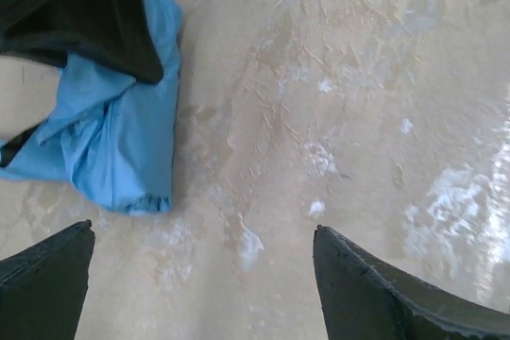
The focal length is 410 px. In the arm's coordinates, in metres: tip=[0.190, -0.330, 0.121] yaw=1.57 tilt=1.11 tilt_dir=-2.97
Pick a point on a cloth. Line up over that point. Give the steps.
Cloth: pixel (100, 145)
Spot straight below the gripper: (267, 246)
Offset right in the picture ≈ -0.086 m
Offset up in the picture ≈ 0.056 m
Picture right, in the arm's axes = (cos(yaw), sin(yaw)) = (cos(1.57), sin(1.57)) = (0.001, 1.000)
Picture up, in the arm's axes = (-sin(yaw), cos(yaw)) = (-1.000, 0.001)
Move = offset right × picture right + offset up × picture up = -0.086 × (0.001, 1.000) + 0.056 × (-1.000, 0.001) = (-0.056, -0.086) m
Goal = tip + move = (0.190, -0.330) + (-0.056, -0.086) = (0.134, -0.416) m
Distance to move = √((-0.056)² + (-0.086)²) = 0.103 m
Already lined up (within 0.02 m)? 0.103 ≥ 0.02, so no
